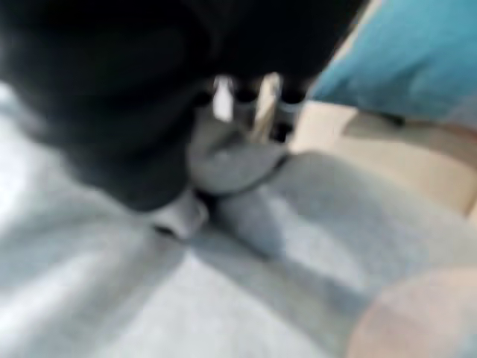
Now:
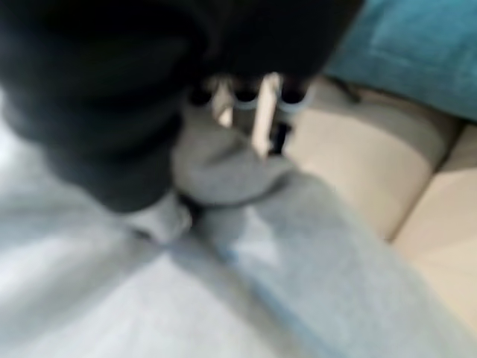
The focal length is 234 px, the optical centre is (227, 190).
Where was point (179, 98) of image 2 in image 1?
on the gripper
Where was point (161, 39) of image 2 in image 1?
on the gripper
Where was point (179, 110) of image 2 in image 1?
on the gripper
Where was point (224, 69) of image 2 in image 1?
on the gripper
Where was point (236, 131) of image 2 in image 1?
on the gripper
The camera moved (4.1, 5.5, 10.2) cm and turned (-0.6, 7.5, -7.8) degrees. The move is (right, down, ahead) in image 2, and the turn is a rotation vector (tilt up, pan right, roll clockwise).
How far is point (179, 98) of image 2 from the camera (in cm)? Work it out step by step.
Same point in image 1: it moves with the camera, so can't triangulate
Depth ~ 6.3 cm
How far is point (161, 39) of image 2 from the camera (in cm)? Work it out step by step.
Same point in image 1: it moves with the camera, so can't triangulate
Depth ~ 4.8 cm
